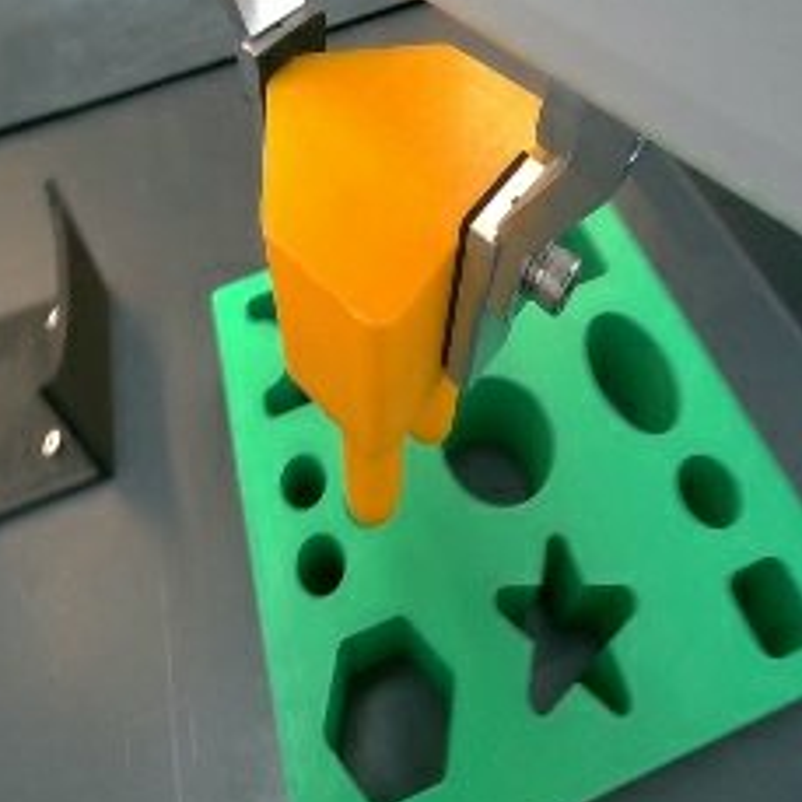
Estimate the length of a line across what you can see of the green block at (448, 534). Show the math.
Real size ≈ 23.3 cm
Edges: (252, 566), (781, 481)
Size in the image = √((781 - 252)² + (566 - 481)²) = 536 px
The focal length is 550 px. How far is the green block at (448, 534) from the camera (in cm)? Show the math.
Depth = focal length × real size / size in the image = 550 × 23.3 / 536 = 23.9 cm
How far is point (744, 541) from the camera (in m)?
0.227
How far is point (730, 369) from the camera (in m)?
0.318
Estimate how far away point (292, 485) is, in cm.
27.2
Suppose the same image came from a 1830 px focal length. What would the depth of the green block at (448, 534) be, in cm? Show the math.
Depth = focal length × real size / size in the image = 1830 × 23.3 / 536 = 79.6 cm
